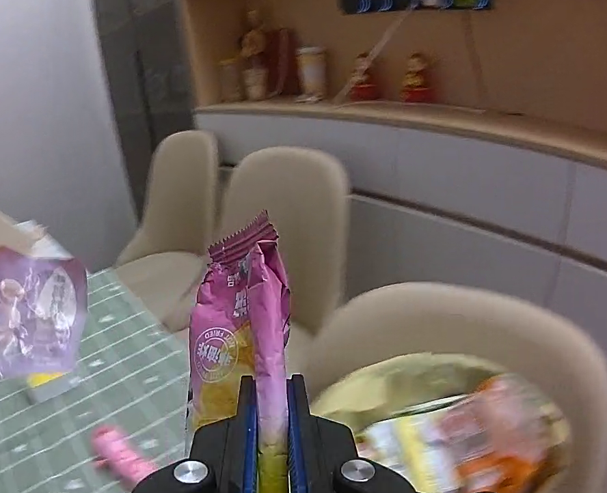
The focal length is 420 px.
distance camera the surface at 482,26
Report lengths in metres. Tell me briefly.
The distance between the lens and the surface at 482,26 is 0.926 meters.
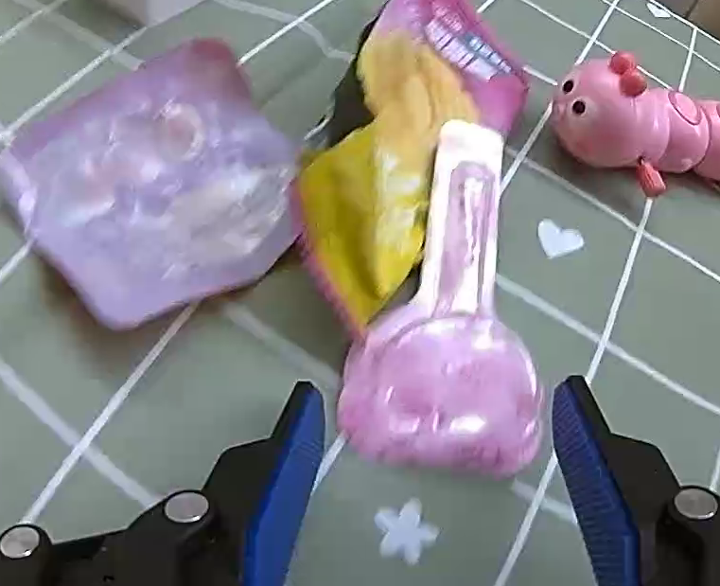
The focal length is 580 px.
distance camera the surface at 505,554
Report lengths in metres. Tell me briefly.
The distance between the lens and the surface at 505,554 is 0.122 meters.
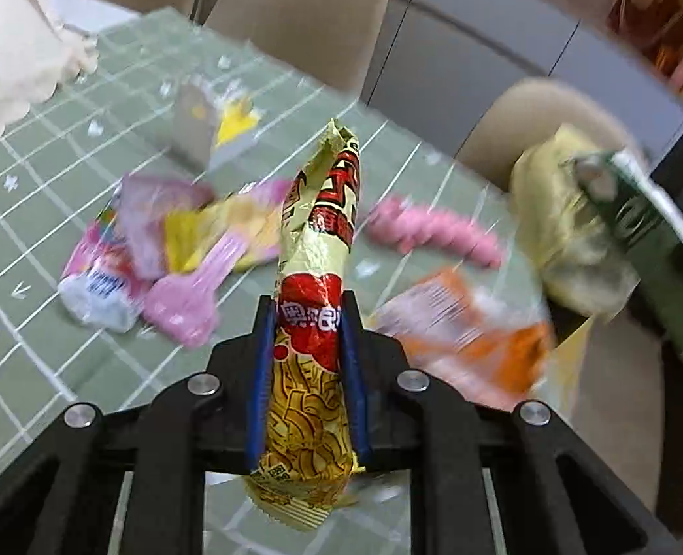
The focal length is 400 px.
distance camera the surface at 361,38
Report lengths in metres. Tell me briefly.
The distance between the lens and the surface at 361,38 is 0.805 meters.
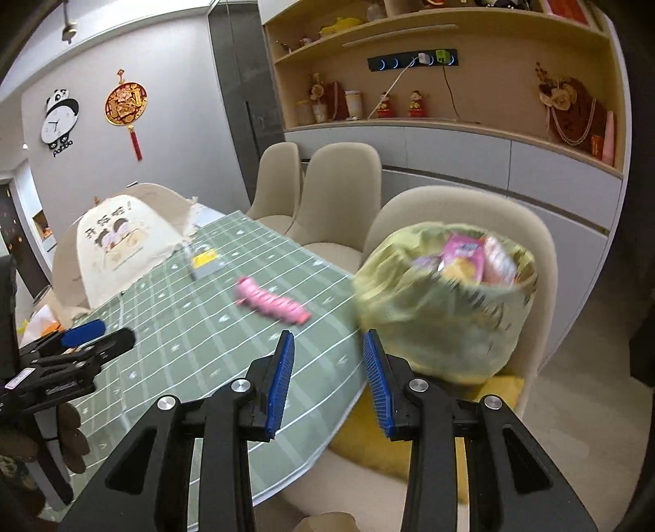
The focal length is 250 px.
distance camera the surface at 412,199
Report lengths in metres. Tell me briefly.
The distance between the lens and the surface at 412,199 is 0.429 meters.
